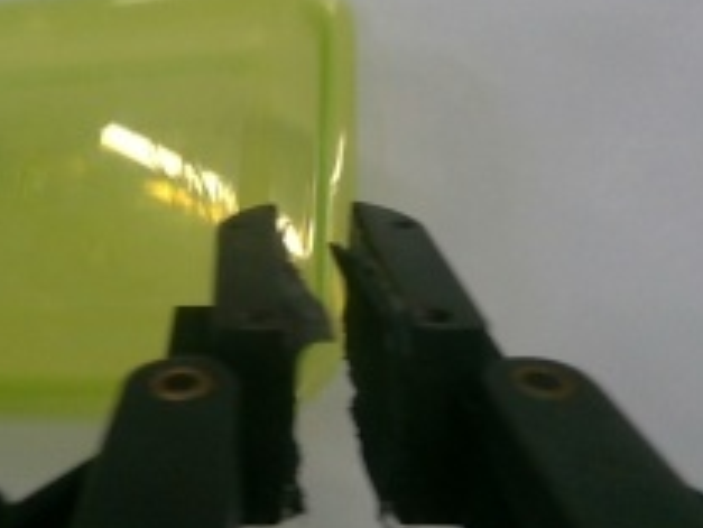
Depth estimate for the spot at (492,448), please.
72 mm.

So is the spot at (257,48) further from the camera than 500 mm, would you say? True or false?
false

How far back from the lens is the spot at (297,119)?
It's roughly 220 mm from the lens.

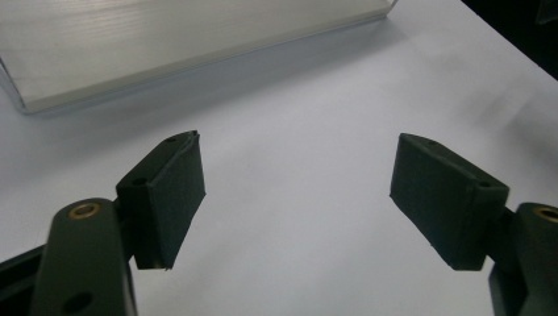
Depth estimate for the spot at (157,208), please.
74 mm.

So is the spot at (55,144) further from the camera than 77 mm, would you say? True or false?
true

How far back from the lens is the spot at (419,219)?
It's roughly 94 mm from the lens.

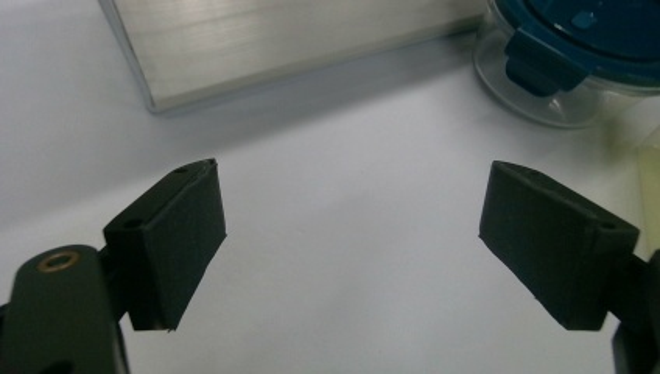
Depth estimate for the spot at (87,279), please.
61 mm.

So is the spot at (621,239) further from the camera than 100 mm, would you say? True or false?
false

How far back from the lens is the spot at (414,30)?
It's roughly 288 mm from the lens.

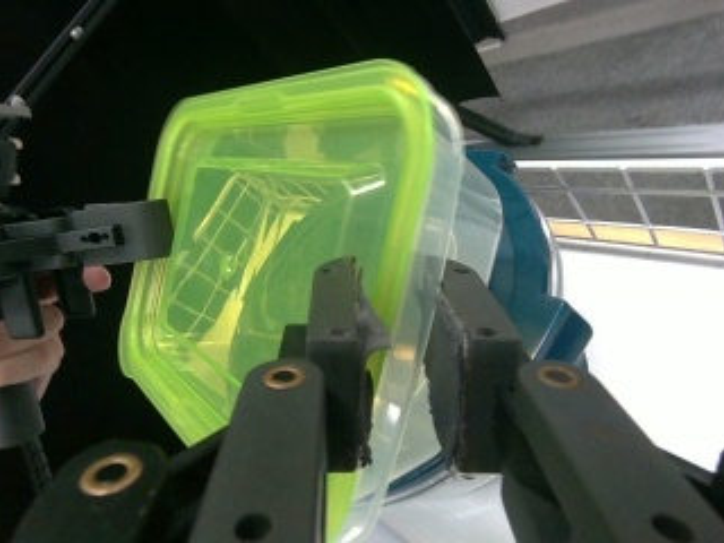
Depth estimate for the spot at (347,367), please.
75 mm.

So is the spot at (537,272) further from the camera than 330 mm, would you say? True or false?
false

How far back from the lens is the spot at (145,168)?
It's roughly 1146 mm from the lens.

